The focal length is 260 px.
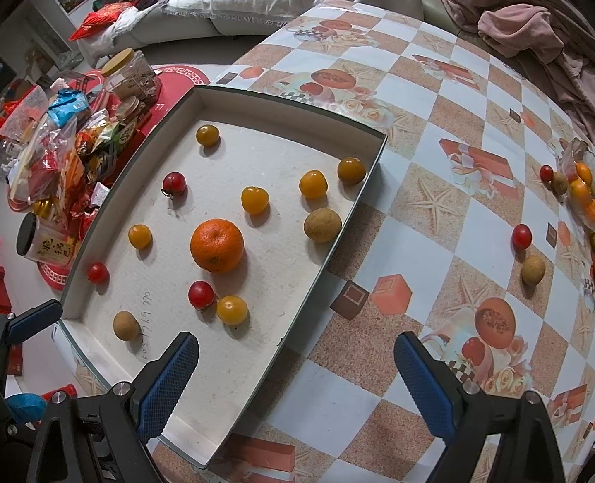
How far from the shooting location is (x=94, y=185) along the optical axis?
0.423 metres

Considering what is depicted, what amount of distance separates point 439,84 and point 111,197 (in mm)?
392

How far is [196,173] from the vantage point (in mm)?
222

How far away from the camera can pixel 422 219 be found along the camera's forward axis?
19.2 cm

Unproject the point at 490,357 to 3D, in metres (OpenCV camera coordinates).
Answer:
(0.163, 0.092, 0.150)

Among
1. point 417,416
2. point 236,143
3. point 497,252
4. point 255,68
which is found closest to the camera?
point 417,416

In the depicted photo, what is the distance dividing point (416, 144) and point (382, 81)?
10.1 cm

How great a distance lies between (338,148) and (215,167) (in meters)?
0.113

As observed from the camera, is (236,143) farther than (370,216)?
Yes

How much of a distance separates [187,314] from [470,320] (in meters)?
0.228

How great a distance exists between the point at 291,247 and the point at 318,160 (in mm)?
82

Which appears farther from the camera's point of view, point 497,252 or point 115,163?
point 115,163

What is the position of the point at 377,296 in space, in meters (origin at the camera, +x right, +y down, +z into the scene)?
(0.059, 0.040, 0.178)

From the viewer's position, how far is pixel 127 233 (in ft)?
0.696

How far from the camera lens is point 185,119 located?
0.239m

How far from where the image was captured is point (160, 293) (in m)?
0.189

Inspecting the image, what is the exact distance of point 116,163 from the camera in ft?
1.421

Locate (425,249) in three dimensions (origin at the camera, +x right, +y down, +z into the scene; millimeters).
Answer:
(102, 4, 184)

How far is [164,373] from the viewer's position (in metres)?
0.077

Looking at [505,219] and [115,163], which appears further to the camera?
[115,163]

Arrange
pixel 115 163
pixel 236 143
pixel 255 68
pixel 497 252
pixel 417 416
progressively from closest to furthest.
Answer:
pixel 417 416 < pixel 497 252 < pixel 236 143 < pixel 255 68 < pixel 115 163

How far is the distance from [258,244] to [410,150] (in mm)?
163

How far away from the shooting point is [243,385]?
164mm
